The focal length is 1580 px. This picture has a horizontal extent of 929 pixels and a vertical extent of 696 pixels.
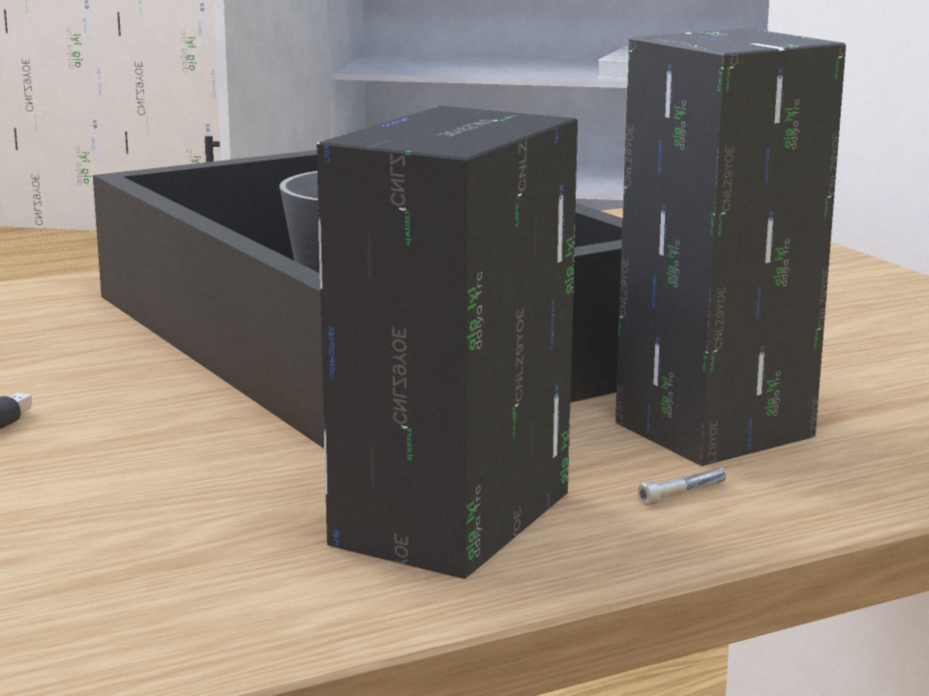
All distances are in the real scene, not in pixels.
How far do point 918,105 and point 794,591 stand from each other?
561 millimetres

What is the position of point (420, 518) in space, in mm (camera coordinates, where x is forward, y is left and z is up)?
(597, 17, -65)

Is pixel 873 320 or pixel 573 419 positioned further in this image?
pixel 873 320

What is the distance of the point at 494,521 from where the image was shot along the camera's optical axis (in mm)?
609

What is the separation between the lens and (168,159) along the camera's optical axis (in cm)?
357.1

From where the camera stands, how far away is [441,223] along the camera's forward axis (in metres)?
0.557

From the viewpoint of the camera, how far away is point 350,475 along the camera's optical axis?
1.991 ft

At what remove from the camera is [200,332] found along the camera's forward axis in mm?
825

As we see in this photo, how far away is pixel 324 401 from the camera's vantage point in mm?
603

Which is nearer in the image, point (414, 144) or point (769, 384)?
point (414, 144)

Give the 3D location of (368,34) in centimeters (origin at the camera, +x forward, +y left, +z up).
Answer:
(263.8, 16.1, 52.5)

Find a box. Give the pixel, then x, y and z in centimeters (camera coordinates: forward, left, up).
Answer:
(446, 332), at (56.8, 0.6, 0.6)

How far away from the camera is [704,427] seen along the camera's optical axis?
69.6 cm

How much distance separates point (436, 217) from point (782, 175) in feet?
0.636

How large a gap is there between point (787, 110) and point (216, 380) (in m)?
0.321

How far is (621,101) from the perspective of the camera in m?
2.604

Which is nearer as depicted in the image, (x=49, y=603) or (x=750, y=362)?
(x=49, y=603)

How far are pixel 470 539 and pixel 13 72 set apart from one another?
322.1 cm
